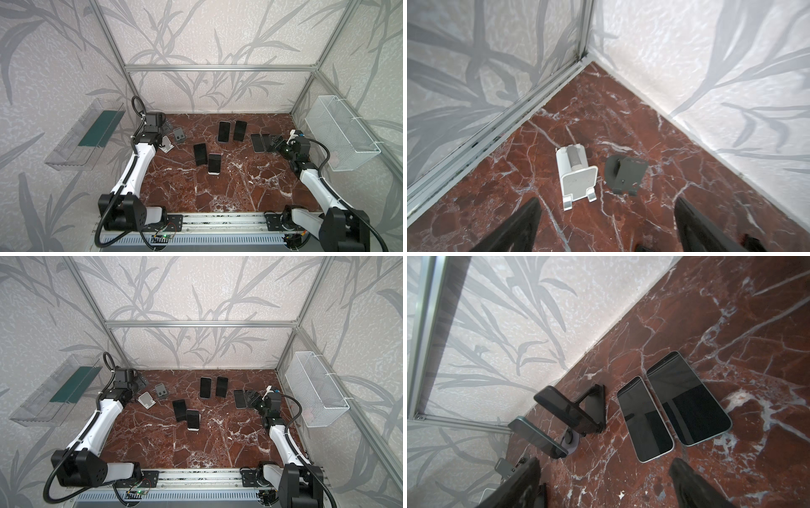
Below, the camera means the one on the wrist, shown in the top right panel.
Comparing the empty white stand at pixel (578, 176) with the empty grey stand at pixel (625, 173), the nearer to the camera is the empty white stand.
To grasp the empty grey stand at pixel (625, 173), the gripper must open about 4 inches.
